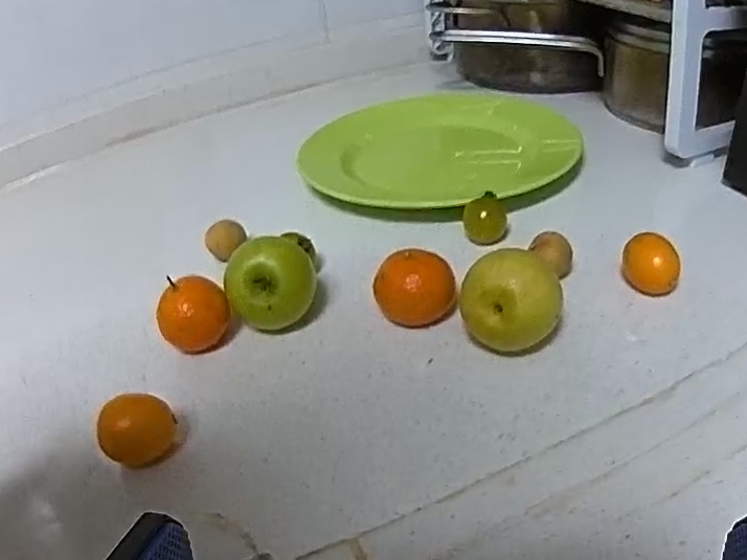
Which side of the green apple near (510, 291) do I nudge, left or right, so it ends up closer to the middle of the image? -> Right
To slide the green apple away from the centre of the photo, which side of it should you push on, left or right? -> Left
